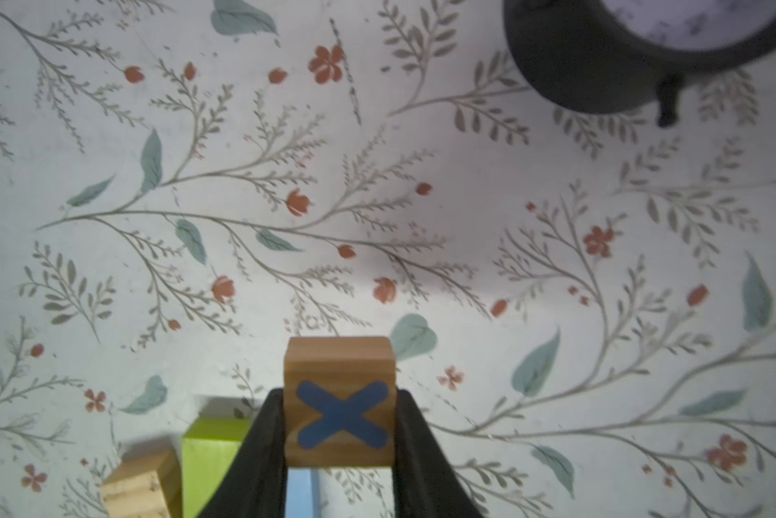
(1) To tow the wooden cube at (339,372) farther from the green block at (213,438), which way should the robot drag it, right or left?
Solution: right
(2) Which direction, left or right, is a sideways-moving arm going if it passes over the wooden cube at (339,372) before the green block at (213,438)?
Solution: left
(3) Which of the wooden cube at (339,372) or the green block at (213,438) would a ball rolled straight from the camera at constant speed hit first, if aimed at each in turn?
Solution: the wooden cube
